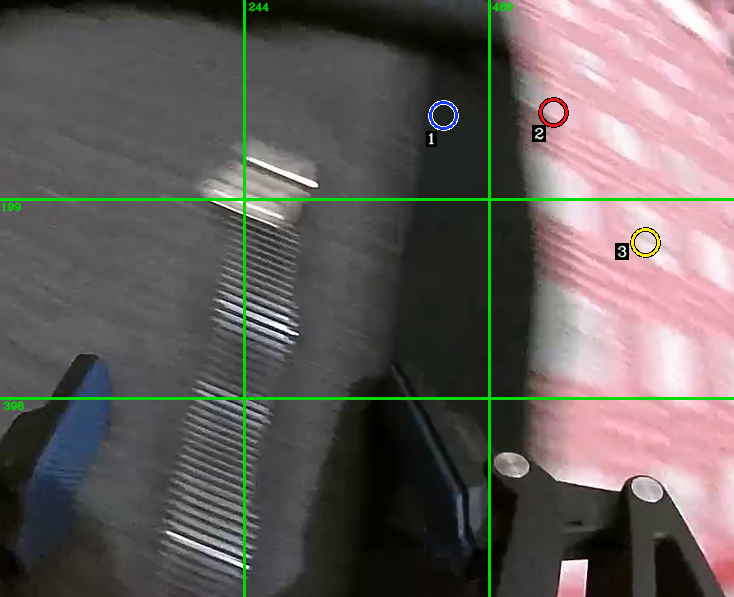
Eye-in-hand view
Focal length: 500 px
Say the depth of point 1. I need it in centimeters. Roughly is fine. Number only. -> 17
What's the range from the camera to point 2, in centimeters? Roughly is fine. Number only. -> 25
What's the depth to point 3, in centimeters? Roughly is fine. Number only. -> 24
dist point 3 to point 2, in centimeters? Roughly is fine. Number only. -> 9
